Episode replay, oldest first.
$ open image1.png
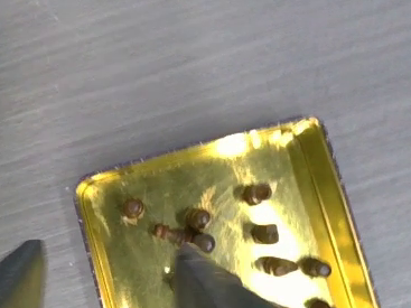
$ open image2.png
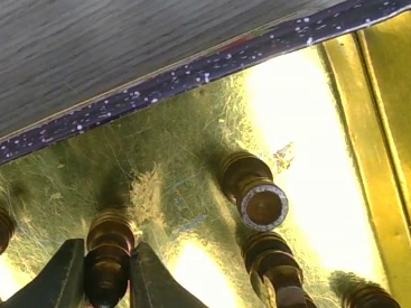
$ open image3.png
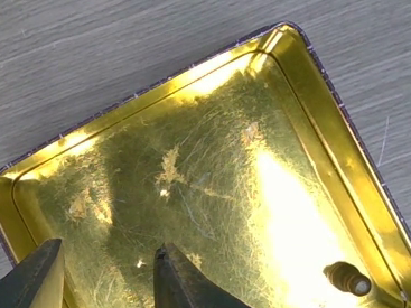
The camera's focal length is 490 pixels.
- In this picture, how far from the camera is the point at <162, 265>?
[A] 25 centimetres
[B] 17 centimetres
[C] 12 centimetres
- [C]
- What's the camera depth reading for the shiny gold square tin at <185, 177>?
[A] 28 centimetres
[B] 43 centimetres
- [A]
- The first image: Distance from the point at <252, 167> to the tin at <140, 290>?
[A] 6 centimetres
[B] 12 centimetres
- [B]
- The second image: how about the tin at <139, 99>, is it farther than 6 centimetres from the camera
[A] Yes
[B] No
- [A]
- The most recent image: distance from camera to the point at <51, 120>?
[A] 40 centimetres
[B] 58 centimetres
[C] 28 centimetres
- [C]
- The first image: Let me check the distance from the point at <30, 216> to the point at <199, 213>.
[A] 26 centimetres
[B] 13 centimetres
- [B]
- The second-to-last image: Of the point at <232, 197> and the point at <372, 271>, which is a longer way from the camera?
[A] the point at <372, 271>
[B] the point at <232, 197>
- [A]
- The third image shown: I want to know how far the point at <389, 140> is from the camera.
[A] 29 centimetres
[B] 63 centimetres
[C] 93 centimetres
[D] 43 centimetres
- [A]
